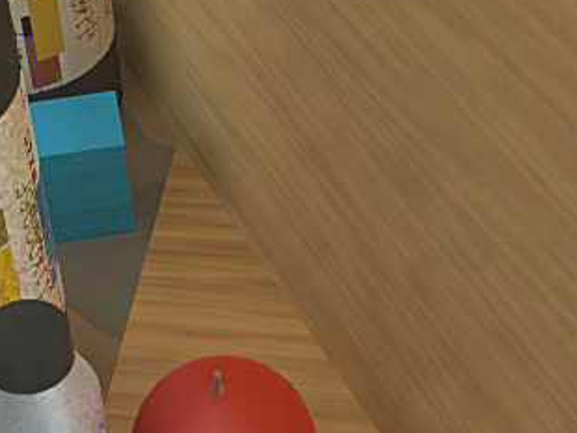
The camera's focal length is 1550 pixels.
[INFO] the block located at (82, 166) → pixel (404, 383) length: 0.177 m.
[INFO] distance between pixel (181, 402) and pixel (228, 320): 0.109 m.
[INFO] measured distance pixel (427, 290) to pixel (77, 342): 0.186 m.
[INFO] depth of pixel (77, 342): 0.629 m.
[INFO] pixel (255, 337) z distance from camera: 0.628 m.
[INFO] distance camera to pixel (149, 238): 0.671 m.
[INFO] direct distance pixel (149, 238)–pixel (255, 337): 0.075 m.
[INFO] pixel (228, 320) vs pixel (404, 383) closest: Pixel (404, 383).
